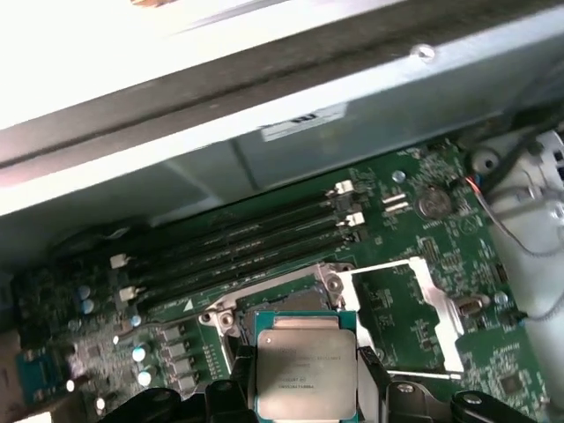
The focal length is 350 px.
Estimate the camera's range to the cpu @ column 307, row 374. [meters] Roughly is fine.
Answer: 0.14m.
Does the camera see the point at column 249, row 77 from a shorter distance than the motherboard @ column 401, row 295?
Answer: Yes.
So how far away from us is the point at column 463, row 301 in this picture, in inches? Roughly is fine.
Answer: 8in.
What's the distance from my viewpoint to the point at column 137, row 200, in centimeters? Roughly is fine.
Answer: 16cm.
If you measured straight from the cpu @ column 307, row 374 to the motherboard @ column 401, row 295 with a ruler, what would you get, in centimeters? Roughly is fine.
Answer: 10cm.
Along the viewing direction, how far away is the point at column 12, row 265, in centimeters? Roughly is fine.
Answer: 20cm.
